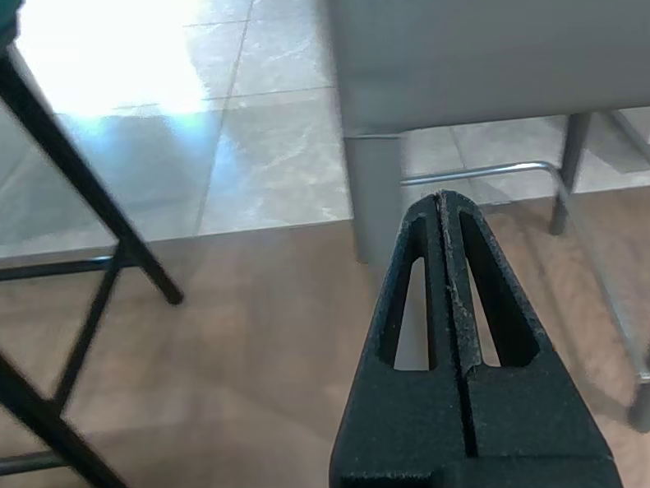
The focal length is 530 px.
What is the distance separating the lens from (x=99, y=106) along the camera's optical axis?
1.648m

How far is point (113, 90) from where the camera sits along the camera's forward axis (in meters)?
1.721

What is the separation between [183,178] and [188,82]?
511 mm

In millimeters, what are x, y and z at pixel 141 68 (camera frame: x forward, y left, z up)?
(1812, 592, 573)

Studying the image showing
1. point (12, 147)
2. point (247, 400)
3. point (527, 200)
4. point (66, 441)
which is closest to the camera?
point (66, 441)

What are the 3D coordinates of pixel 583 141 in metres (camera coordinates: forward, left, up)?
(0.861, -0.446, 0.175)

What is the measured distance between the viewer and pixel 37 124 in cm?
71.9

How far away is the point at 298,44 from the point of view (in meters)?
1.817

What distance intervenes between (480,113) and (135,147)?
1245 mm

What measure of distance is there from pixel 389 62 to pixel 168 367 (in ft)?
2.419

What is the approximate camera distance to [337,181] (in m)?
1.240

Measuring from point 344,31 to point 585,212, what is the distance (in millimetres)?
878

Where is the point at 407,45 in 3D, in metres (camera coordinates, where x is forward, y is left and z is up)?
(0.345, -0.055, 0.131)

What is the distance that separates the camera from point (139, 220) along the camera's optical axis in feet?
4.056

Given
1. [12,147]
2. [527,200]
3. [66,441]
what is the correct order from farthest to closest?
1. [12,147]
2. [527,200]
3. [66,441]

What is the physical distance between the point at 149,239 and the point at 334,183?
16.28 inches

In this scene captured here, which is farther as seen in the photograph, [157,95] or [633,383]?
[157,95]

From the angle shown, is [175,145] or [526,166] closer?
[526,166]

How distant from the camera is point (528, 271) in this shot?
959 mm

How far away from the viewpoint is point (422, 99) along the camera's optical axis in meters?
0.373

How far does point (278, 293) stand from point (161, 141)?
0.669 meters

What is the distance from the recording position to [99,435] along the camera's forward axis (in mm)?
866
